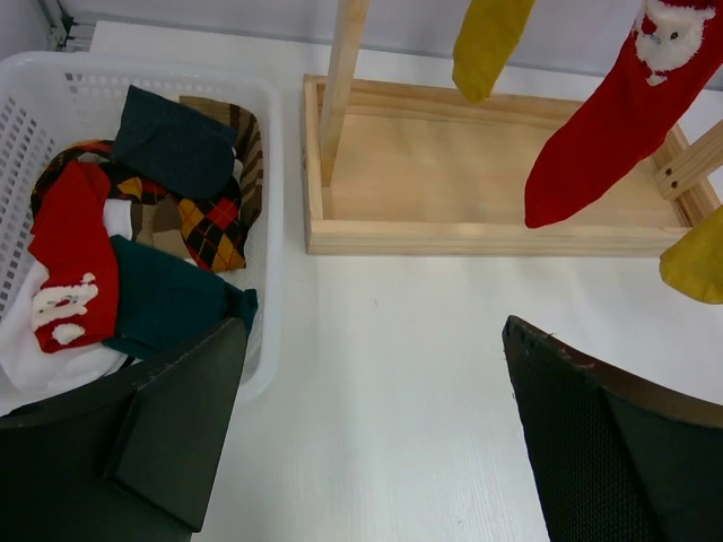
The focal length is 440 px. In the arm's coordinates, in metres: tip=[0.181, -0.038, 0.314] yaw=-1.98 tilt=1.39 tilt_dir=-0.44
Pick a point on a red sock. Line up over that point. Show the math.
Red sock: at (671, 53)
Going straight down, the gripper lands at: (309, 449)
Gap right in the image ~ 0.168 m
Gap up in the image ~ 0.172 m
Image right, in the arm's axes = (cos(yaw), sin(yaw)) = (cos(-1.98), sin(-1.98)) = (-0.398, -0.917)
Image up, in the arm's axes = (-sin(yaw), cos(yaw)) = (0.917, -0.398)
Move = gap right * image right + gap up * image up = 0.168 * (-0.398, -0.917) + 0.172 * (0.917, -0.398) = (0.091, -0.223) m
Goal = tip + move = (0.181, -0.038) + (0.091, -0.223) = (0.272, -0.261) m
Length of the move = sqrt(0.091**2 + (-0.223)**2) = 0.241 m
Lined up before moving (within 0.02 m)? 0.241 >= 0.02, so no
